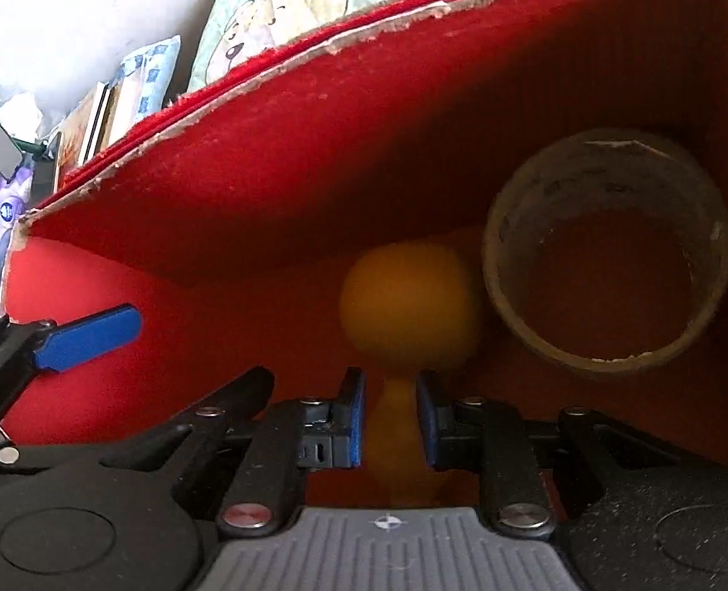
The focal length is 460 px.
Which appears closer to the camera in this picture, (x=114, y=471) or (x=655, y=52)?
(x=114, y=471)

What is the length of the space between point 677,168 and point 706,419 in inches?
3.76

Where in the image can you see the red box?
(274, 157)

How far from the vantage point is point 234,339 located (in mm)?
272

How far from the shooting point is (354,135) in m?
0.145

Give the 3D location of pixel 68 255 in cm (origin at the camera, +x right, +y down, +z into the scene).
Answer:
(-16.0, -1.9, 21.7)

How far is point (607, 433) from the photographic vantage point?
7.8 cm

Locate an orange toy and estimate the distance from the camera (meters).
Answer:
(409, 306), 0.163 meters

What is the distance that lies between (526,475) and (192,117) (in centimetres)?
13.1

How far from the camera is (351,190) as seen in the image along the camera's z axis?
179 mm

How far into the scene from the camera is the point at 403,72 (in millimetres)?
118

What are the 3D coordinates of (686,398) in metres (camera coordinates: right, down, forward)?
(0.123, 0.042, 0.148)

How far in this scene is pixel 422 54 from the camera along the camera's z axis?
0.111m

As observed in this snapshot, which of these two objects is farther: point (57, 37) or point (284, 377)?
point (57, 37)

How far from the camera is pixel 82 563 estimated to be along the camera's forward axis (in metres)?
0.043

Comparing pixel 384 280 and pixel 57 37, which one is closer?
pixel 384 280

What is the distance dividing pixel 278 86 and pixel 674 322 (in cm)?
17.0

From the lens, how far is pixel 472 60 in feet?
0.369

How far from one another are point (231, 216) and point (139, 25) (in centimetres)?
52.9
